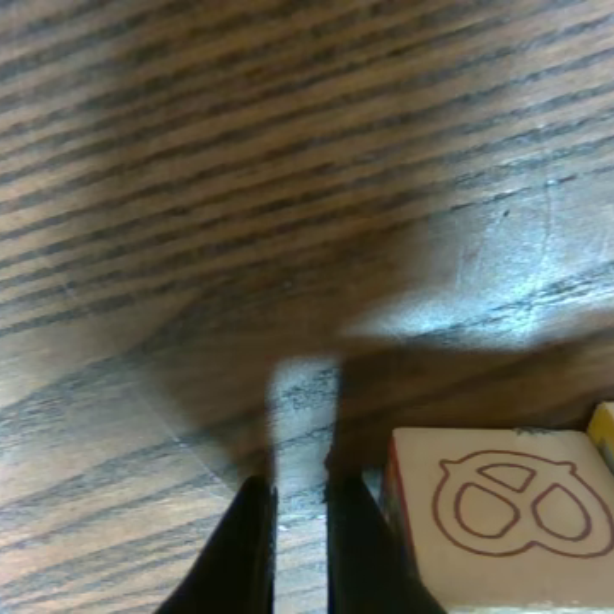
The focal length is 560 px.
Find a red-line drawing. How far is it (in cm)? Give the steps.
Position in the image: (517, 476)
Edges: (434, 503), (604, 503)
Span in pixels = 604 - 434 = 170 px
Real span ≈ 2.3 cm
Depth = focal length * real span / span in pixels = 560 * 2.3 / 170 = 7.6 cm
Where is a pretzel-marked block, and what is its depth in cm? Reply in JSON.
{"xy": [509, 514], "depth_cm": 7.4}
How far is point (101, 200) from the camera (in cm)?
6.9
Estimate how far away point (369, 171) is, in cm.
6.6
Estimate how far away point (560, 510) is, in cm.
7.4
